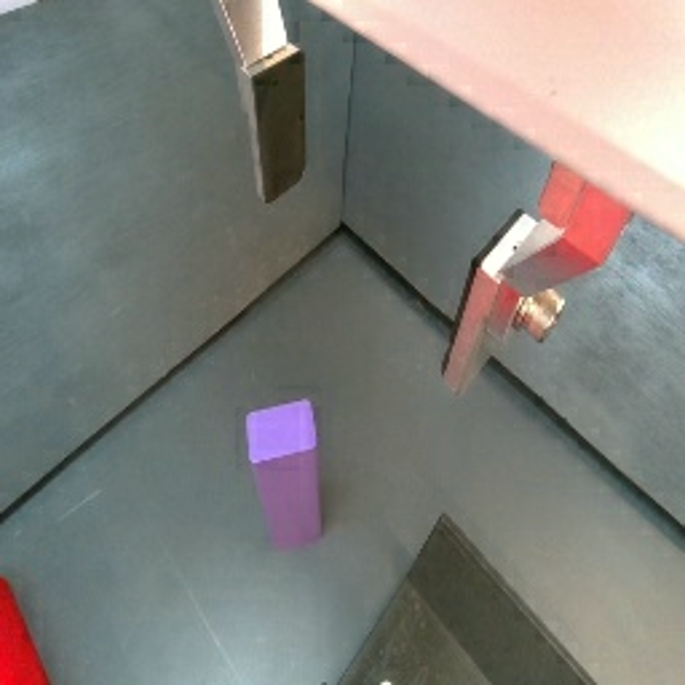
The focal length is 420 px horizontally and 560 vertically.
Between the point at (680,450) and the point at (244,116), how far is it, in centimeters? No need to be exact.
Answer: Around 37 centimeters.
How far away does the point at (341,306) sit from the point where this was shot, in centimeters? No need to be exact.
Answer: Around 37 centimeters.
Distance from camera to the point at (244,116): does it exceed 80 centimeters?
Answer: No.
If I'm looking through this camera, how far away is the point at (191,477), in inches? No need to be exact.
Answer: Around 12 inches.
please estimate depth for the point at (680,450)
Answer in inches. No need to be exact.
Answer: Around 11 inches.
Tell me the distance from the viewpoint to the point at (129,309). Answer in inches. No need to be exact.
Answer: Around 12 inches.
